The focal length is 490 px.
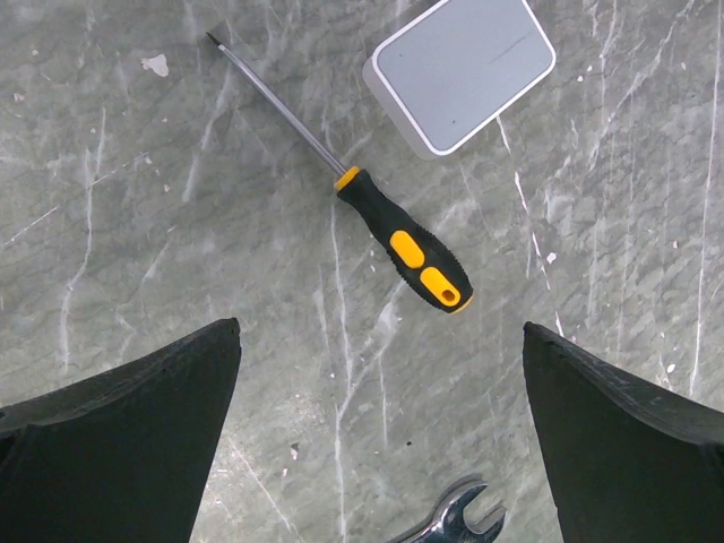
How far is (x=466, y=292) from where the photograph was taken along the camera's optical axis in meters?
0.279

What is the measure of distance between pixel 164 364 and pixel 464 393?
24.0 cm

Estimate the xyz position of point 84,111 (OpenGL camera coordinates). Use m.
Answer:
(-0.136, 0.079, -0.250)

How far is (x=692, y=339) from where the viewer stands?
36.1 centimetres

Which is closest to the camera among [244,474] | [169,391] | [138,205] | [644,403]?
[644,403]

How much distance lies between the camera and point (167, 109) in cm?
25.9

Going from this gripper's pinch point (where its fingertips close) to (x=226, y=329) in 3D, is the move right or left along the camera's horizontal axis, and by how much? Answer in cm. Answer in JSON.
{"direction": "left", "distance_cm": 4.5}

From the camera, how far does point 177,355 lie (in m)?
0.115

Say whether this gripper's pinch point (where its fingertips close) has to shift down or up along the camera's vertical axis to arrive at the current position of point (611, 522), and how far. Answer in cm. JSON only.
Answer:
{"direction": "down", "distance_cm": 2.6}

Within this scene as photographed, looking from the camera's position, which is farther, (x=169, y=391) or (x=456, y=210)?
(x=456, y=210)

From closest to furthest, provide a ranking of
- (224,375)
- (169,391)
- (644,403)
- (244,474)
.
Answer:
(644,403), (169,391), (224,375), (244,474)

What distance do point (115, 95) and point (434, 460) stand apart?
0.908ft

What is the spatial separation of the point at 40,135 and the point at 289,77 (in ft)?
0.409

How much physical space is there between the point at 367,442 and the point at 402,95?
205mm

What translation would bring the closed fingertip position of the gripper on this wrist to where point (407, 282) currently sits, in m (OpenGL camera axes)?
(0.022, 0.012, -0.136)

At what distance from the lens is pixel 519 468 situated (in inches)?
12.95

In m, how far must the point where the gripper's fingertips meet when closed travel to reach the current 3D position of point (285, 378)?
0.150

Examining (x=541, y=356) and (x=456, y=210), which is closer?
(x=541, y=356)

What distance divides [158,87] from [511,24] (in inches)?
7.83

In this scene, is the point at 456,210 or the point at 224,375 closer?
the point at 224,375

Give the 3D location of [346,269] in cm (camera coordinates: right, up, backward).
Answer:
(-0.8, 0.1, -28.8)

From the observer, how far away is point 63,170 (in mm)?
249

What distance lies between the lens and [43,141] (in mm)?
246

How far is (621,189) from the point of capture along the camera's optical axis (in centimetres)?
33.3

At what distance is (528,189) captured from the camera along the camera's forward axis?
1.031 feet

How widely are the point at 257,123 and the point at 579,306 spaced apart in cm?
24.2

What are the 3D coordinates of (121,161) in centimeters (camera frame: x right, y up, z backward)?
(-12.1, 5.6, -25.5)
